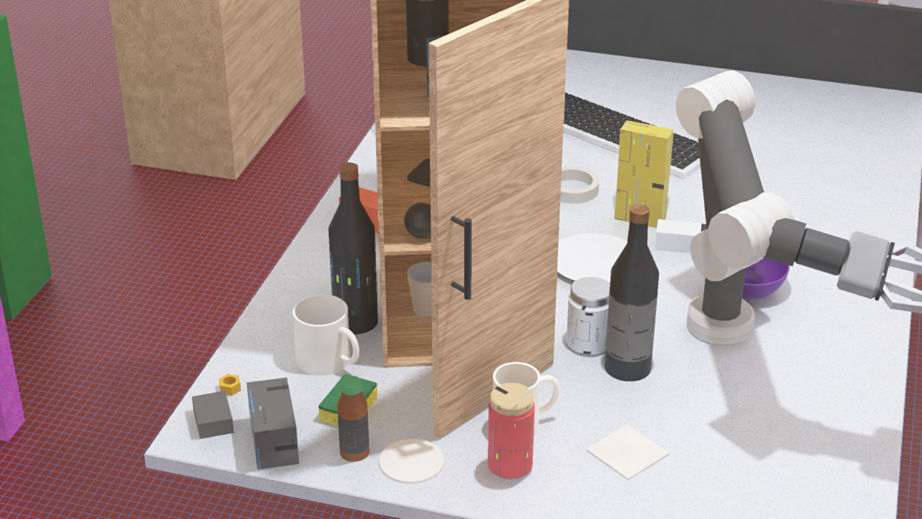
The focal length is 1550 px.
Which one is closer to the lens, the cup near (421, 287) or the spot at (516, 143), in this image? the spot at (516, 143)
Which one is closer to the lens, the spot at (106, 353) or the nut near (230, 384), in this image? the nut near (230, 384)
Which one is closer to the lens, the block near (212, 414) or the spot at (386, 269), in this image? the block near (212, 414)
Which one is closer to the lens, the tile near (627, 452) or the spot at (582, 247), in this image? the tile near (627, 452)
Which one is closer to the lens, the spot at (417, 308) or the spot at (168, 67), in this image? the spot at (417, 308)
Check: the spot at (534, 415) nearer than 3 m to camera? yes
So how far is the spot at (417, 308) from the block near (212, 414)? I need it in metres. 0.42 m
Measure how far the cup near (421, 287) and the nut near (230, 384) are from each other. I need it in metres. 0.36 m
